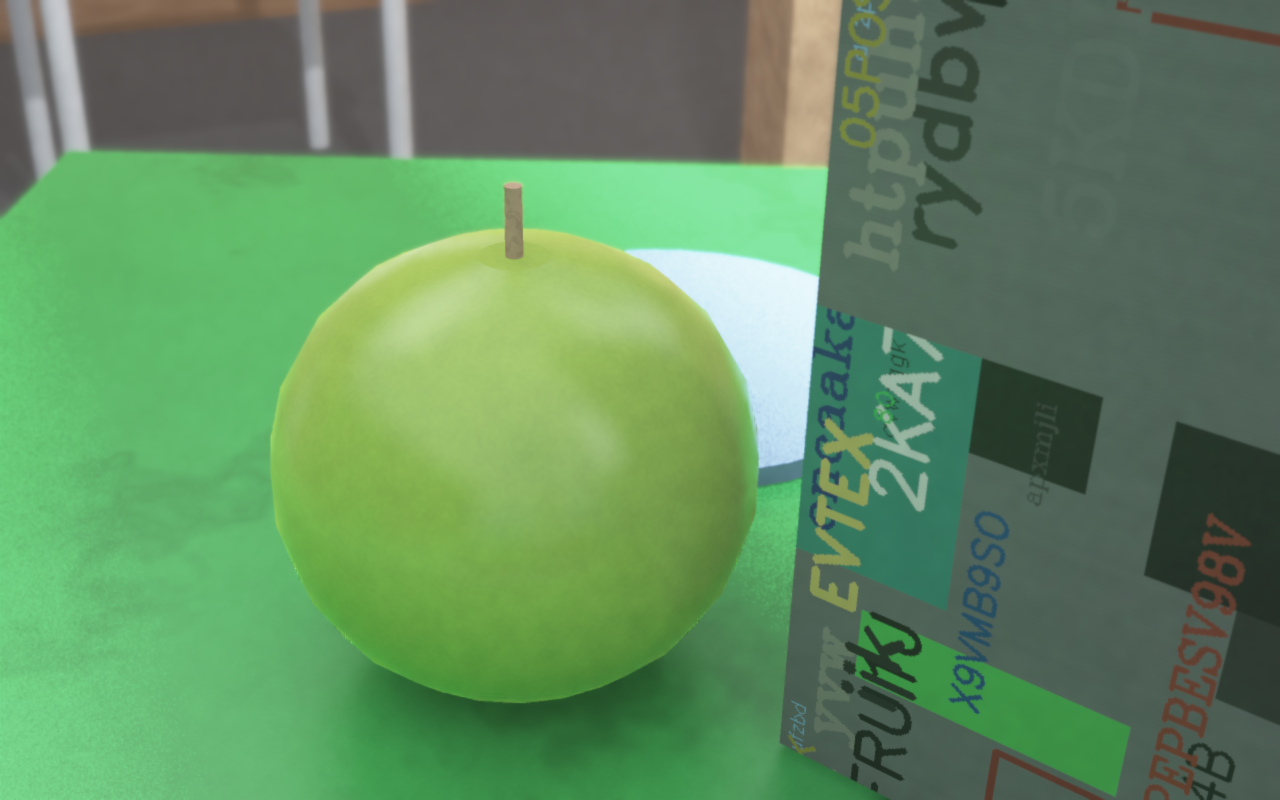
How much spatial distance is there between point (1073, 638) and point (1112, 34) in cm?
7.1

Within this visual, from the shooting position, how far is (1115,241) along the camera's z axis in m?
0.16

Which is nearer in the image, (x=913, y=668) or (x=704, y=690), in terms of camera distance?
(x=913, y=668)

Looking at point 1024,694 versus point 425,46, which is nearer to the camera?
point 1024,694

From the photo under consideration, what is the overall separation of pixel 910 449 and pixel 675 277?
0.17m

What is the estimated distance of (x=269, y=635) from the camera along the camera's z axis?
0.24 m

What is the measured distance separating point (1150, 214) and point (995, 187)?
17mm

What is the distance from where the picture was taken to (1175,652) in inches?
6.99

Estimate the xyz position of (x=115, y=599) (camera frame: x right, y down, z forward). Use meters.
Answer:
(-0.084, 0.032, 0.252)

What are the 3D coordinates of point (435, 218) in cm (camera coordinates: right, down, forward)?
(-5.2, -4.6, 39.8)

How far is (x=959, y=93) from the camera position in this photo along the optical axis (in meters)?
0.17

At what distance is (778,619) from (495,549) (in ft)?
0.23

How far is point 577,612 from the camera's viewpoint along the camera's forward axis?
0.20 m

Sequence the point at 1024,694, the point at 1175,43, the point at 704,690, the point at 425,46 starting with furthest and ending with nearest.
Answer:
the point at 425,46
the point at 704,690
the point at 1024,694
the point at 1175,43

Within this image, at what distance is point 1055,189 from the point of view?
0.545ft

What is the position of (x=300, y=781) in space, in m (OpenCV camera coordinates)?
(-0.047, 0.052, 0.216)

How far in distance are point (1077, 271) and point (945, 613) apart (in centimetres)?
5.0

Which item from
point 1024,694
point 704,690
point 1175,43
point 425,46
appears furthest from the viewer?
point 425,46

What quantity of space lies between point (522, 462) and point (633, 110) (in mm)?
2327

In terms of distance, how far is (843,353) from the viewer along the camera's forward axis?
0.628 ft

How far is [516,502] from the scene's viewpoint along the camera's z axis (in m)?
0.19

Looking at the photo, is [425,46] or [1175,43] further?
[425,46]

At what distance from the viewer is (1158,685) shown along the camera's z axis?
18.1 cm
